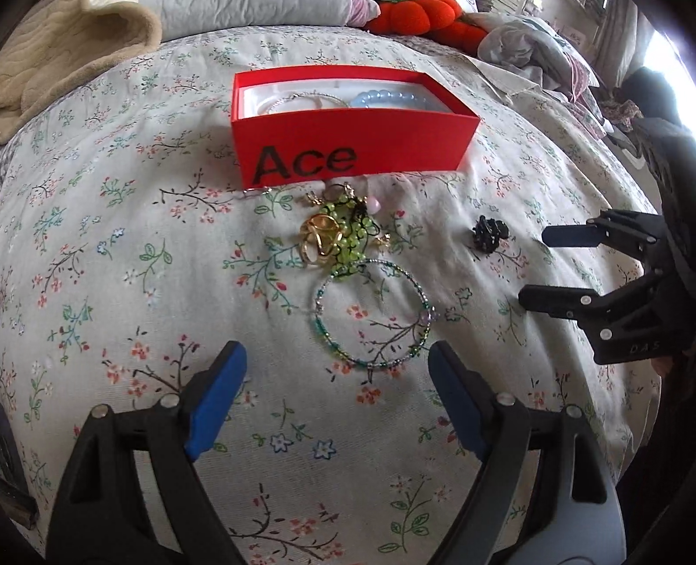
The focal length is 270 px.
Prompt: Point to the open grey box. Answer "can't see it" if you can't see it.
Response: can't see it

Prompt: Give the pixel coordinates of the floral bedspread. Answer "can't see it" if you can't see it.
Response: (128, 262)

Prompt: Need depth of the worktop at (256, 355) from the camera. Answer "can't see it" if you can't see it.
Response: can't see it

Prompt: Can you tell how far the spot at pixel (171, 77) is from the camera?
Response: About 0.248 m.

